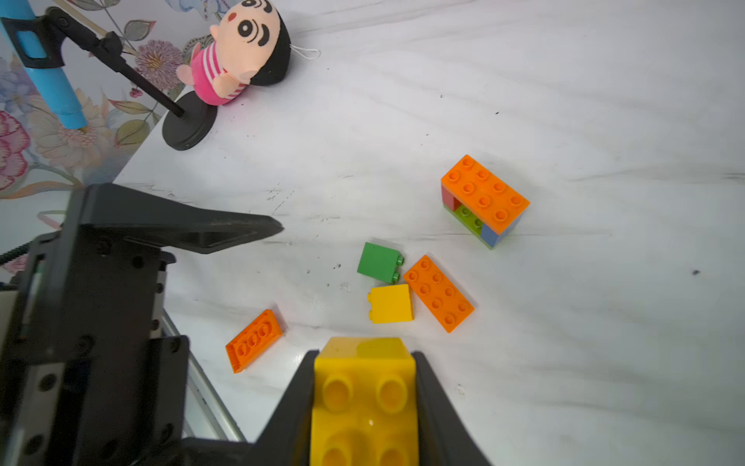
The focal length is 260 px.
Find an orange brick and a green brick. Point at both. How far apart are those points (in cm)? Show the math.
Orange brick: pixel (435, 290), depth ≈ 24.5 cm
Green brick: pixel (381, 259), depth ≈ 26.5 cm
Gap across the image ≈ 5.5 cm
Depth gap = 26.5 - 24.5 = 2.0 cm
Total distance = sqrt(gap across the image^2 + depth gap^2) = sqrt(5.5^2 + 2.0^2) = 5.9 cm
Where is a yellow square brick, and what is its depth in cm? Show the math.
Location: (389, 299)
Opposite edges: (371, 306), (411, 301)
Apparent size = sqrt((411 - 371)^2 + (306 - 301)^2) = 40 px
Actual size ≈ 3.8 cm
Depth = focal length * actual size / apparent size = 260 * 3.8 / 40 = 24.7 cm
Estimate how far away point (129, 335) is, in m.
0.119
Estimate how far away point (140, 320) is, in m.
0.125
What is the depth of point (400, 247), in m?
0.279
